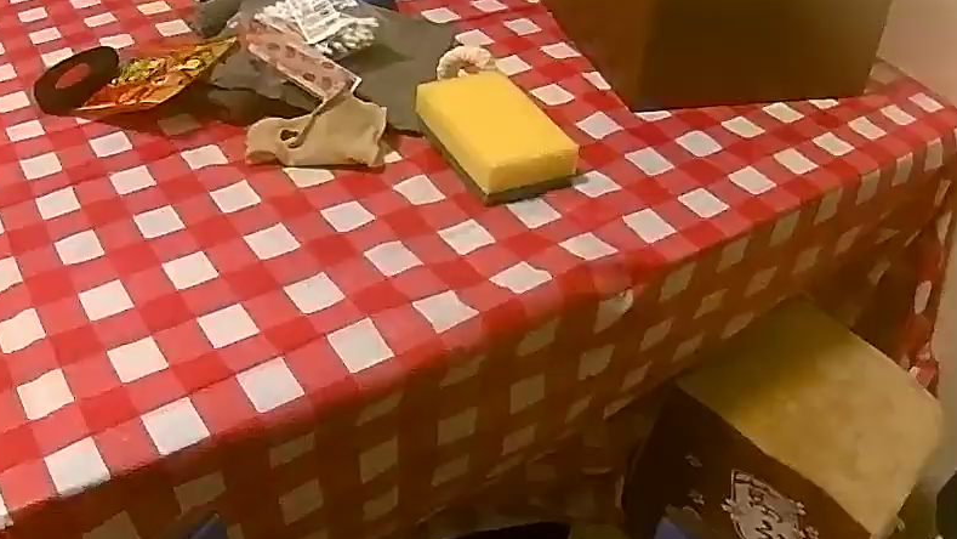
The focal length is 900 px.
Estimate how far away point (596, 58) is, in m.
0.727
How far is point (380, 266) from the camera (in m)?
0.525
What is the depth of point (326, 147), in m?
0.591
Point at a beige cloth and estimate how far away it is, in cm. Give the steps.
Position in the image: (345, 132)
Edges: (249, 129), (384, 131)
Span in the image = √((384 - 249)² + (131 - 129)²) = 135 px
Real span ≈ 9.5 cm
Depth = focal length × real span / span in the image = 900 × 9.5 / 135 = 63.3 cm
